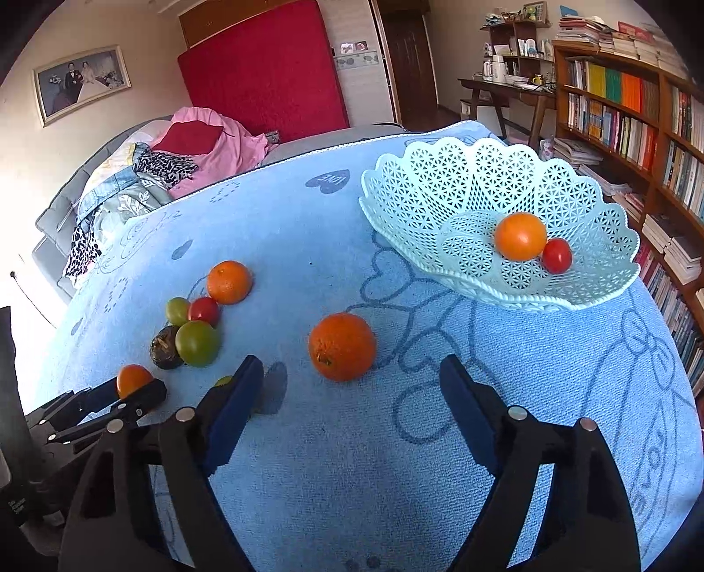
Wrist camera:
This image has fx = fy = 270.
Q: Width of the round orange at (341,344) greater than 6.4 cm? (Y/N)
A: N.
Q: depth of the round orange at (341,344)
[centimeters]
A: Roughly 13.6 cm.
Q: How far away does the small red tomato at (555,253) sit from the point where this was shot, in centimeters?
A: Roughly 15.0 cm.
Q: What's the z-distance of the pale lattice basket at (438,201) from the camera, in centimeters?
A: Roughly 23.0 cm.
